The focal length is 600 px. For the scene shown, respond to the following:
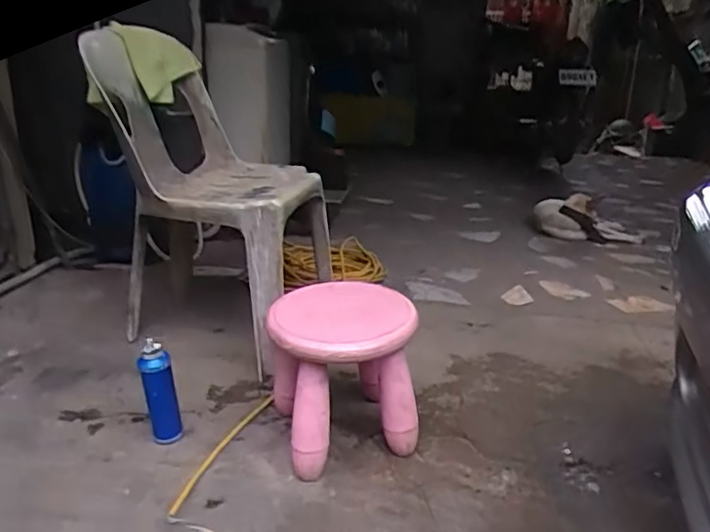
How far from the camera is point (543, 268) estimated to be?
2186 mm

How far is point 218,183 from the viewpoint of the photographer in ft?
5.647

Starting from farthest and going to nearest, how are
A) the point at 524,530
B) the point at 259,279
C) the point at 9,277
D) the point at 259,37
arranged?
the point at 259,37 > the point at 9,277 > the point at 259,279 > the point at 524,530

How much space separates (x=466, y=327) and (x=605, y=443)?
54.4cm

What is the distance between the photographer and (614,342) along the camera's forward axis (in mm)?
1584

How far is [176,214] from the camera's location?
1.364 m

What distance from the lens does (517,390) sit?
140.7 cm

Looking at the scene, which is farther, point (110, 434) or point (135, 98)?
point (135, 98)

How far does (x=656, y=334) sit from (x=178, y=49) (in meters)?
1.487

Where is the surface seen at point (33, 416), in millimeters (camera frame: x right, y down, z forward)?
(-733, 344, 1359)

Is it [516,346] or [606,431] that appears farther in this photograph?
[516,346]

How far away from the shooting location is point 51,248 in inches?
81.76

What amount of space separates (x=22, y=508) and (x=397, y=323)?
0.802 meters

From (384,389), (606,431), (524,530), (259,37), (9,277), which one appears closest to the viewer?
(524,530)

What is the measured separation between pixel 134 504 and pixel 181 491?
0.102m

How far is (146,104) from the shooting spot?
1.599m

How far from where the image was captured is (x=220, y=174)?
172.4 cm

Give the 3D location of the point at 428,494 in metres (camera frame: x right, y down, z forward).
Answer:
(0.135, 0.420, 1.096)

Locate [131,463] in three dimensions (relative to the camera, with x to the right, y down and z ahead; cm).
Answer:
(-45.1, 39.8, 120.4)

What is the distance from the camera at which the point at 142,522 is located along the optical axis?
108.0 cm

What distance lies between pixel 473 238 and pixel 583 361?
117.5cm

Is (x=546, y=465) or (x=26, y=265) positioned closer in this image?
(x=546, y=465)

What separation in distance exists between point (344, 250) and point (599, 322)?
2.944 feet
